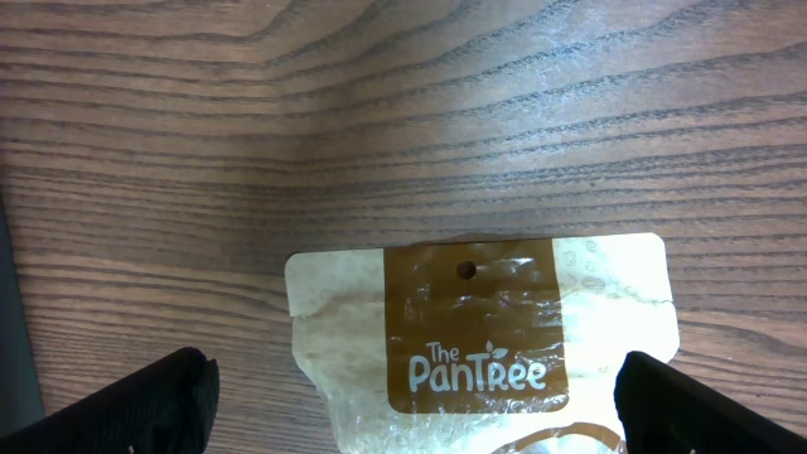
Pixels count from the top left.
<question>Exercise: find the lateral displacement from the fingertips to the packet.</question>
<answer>Right by 2.4 cm</answer>
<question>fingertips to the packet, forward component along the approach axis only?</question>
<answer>5.4 cm</answer>
